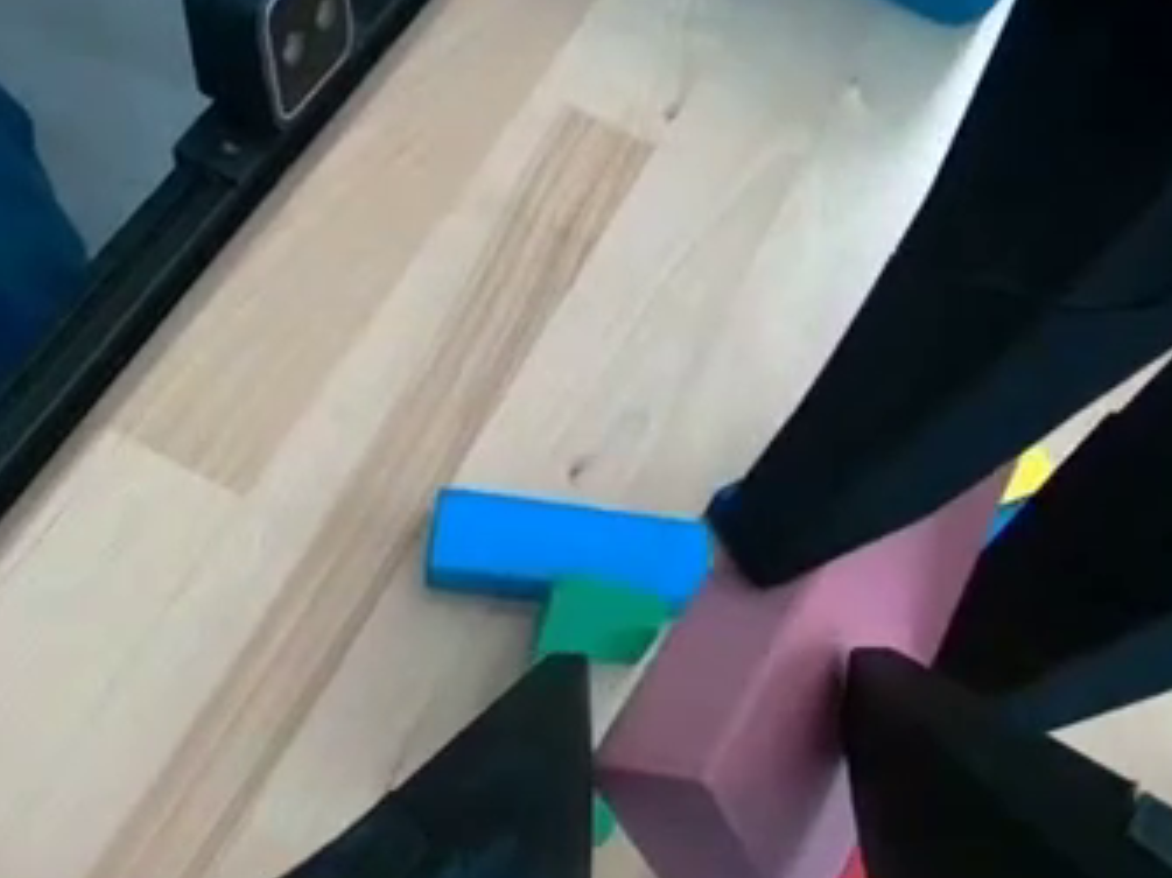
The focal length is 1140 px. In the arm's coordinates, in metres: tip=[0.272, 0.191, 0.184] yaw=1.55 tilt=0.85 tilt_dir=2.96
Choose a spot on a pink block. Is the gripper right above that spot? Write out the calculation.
Pink block: at (722, 774)
Going straight down, the gripper lands at: (707, 714)
Error right in the picture ~ 0.000 m
Error up in the picture ~ -0.008 m
Picture right, in the arm's axes = (cos(yaw), sin(yaw)) = (cos(1.55), sin(1.55)) = (0.021, 1.000)
Picture up, in the arm's axes = (-sin(yaw), cos(yaw)) = (-1.000, 0.021)
Move = error right * picture right + error up * picture up = 0.000 * (0.021, 1.000) + (-0.008) * (-1.000, 0.021) = (0.008, 0.000) m
Goal = tip + move = (0.272, 0.191) + (0.008, 0.000) = (0.280, 0.191) m
Length of the move = sqrt(0.008**2 + 0.000**2) = 0.008 m
Lined up (within 0.02 m)? 0.008 < 0.02, so yes
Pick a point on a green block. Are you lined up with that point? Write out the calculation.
Green block: at (606, 617)
Going straight down, the gripper lands at: (707, 714)
Error right in the picture ~ 0.020 m (as if seen from straight overhead; perspective puts the point's pixel left of the landing spot)
Error up in the picture ~ 0.077 m
Picture right, in the arm's axes = (cos(yaw), sin(yaw)) = (cos(1.55), sin(1.55)) = (0.021, 1.000)
Picture up, in the arm's axes = (-sin(yaw), cos(yaw)) = (-1.000, 0.021)
Move = error right * picture right + error up * picture up = 0.020 * (0.021, 1.000) + 0.077 * (-1.000, 0.021) = (-0.077, 0.022) m
Goal = tip + move = (0.272, 0.191) + (-0.077, 0.022) = (0.195, 0.213) m
Length of the move = sqrt((-0.077)**2 + 0.022**2) = 0.080 m
Lined up (within 0.02 m)? 0.080 >= 0.02, so no
